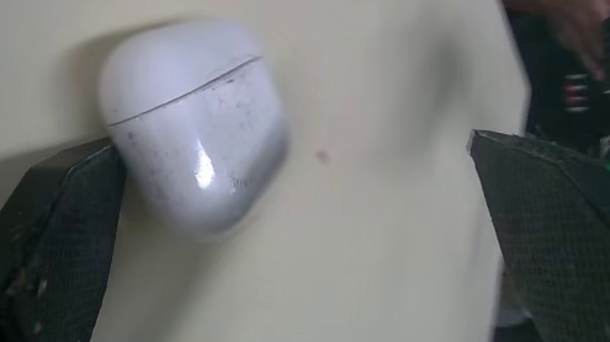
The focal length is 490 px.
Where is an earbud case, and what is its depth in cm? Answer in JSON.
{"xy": [192, 122], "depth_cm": 8.9}
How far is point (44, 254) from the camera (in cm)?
6.3
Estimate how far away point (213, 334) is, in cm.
11.1
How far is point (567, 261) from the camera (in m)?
0.07
